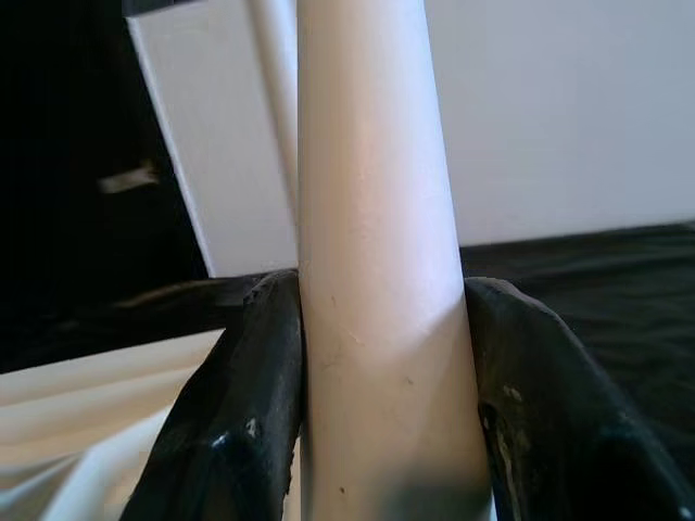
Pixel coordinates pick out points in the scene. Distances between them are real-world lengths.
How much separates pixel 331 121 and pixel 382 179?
1.6 centimetres

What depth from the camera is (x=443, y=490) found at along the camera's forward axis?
7.0 centimetres

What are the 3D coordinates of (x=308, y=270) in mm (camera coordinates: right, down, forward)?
(-7, 3, 83)

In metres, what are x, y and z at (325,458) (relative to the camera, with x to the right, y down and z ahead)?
(-0.004, 0.035, 0.075)

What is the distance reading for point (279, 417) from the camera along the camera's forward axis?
0.064 metres

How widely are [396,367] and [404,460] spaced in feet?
0.049

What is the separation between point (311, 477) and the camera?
0.076 meters

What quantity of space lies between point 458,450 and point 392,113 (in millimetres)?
61

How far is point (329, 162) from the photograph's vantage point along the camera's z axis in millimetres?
84

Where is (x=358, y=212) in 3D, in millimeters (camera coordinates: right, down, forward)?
(2, -8, 80)

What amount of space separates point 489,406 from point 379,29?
0.234 ft

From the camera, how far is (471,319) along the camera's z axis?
0.081m

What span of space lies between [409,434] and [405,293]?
0.076ft

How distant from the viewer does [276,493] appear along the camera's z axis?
63 millimetres

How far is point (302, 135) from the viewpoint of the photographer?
90mm

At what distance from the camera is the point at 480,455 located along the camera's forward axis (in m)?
0.073

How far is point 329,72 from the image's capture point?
0.086 meters

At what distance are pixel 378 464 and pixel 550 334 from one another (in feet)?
0.112
